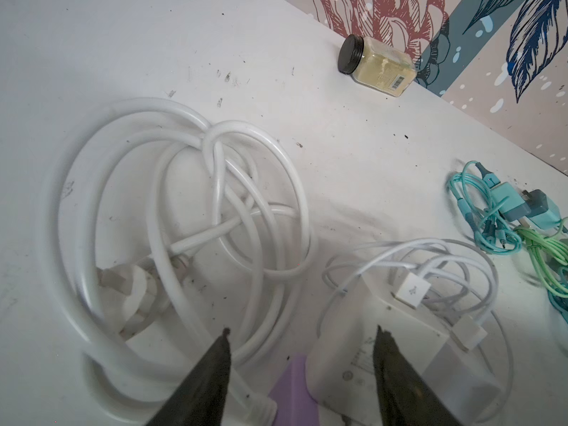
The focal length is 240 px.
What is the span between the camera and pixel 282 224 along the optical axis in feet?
0.65

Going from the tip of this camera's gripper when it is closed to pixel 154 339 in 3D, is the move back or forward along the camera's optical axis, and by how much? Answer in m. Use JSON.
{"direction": "forward", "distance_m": 0.045}

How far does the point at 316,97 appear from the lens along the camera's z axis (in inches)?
11.25

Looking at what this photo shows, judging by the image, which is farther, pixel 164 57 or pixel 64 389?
pixel 164 57

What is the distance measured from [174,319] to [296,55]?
309 millimetres

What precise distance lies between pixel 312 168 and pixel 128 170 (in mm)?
150

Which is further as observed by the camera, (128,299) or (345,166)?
(345,166)

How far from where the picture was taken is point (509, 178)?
1.259 ft

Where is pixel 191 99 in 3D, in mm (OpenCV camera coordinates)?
(-82, -95, 219)

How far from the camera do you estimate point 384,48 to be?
311 millimetres

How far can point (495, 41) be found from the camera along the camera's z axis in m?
0.38

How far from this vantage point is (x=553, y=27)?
0.35 meters

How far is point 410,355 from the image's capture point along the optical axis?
4.18 inches

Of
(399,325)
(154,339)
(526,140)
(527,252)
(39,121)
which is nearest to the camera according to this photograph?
(399,325)

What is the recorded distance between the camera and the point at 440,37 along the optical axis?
0.39m

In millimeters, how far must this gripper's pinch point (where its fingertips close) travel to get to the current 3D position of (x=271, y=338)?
71

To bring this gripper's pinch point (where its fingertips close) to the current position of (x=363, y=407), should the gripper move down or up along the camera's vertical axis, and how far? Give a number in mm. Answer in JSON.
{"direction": "down", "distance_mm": 38}

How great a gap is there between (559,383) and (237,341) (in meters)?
0.33

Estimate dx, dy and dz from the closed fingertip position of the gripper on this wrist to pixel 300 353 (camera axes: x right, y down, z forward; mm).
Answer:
(5, 38, 66)

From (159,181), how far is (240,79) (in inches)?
5.53

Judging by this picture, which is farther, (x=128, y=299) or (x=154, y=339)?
(x=154, y=339)

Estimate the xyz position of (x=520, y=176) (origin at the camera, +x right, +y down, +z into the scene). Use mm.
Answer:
(430, -62, 402)

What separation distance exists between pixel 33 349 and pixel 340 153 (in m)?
0.26

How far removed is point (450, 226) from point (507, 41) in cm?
35.6

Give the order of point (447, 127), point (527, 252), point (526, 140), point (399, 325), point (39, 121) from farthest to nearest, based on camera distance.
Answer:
point (526, 140) → point (447, 127) → point (527, 252) → point (39, 121) → point (399, 325)

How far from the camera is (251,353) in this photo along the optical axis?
15.1 cm

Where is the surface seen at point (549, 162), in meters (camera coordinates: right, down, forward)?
(0.636, -0.113, 0.524)
